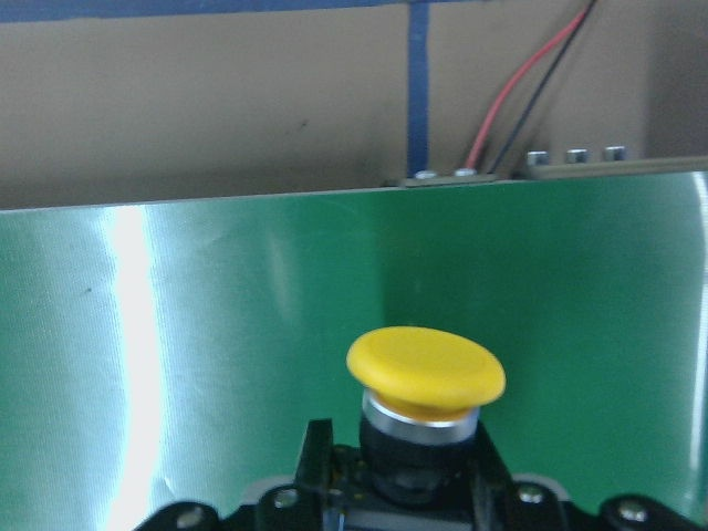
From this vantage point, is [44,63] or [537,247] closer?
[537,247]

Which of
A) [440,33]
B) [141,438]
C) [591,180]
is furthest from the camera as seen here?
[440,33]

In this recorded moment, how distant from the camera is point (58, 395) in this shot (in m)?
0.20

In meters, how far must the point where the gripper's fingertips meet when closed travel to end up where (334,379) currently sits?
0.05

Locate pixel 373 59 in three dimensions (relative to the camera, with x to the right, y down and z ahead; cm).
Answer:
(0.8, -9.9, 24.6)

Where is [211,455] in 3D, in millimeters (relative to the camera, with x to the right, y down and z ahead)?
(-58, 76, 207)

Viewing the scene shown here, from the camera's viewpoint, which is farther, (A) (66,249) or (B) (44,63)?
(B) (44,63)

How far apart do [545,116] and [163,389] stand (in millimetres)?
213

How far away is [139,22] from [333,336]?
176 mm

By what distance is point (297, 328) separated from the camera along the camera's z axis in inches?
7.83

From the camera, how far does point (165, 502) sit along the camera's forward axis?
0.690 feet

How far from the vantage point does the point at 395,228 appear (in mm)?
191

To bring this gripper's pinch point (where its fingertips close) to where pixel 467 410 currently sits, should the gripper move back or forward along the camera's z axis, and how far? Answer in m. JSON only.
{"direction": "back", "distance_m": 0.025}

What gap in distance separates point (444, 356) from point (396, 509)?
4.2cm

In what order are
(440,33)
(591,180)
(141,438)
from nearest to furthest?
(591,180) < (141,438) < (440,33)

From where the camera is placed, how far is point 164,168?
255 millimetres

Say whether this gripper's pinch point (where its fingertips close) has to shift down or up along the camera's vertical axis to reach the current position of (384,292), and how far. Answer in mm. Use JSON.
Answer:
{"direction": "up", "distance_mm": 47}

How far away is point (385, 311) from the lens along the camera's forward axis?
0.648ft

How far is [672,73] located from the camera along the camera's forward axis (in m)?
0.25

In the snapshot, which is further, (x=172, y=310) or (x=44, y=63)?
(x=44, y=63)

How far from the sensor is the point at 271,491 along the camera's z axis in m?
0.11

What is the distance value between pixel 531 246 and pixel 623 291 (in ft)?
0.13

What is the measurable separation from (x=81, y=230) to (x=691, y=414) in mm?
248

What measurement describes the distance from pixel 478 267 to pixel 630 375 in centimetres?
7.5

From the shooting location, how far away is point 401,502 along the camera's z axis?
13.0cm

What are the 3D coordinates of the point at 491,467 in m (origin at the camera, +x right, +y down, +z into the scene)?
(0.033, 0.050, 0.127)

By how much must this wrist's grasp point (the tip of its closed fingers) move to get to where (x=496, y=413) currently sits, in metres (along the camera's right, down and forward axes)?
(0.044, 0.001, 0.045)
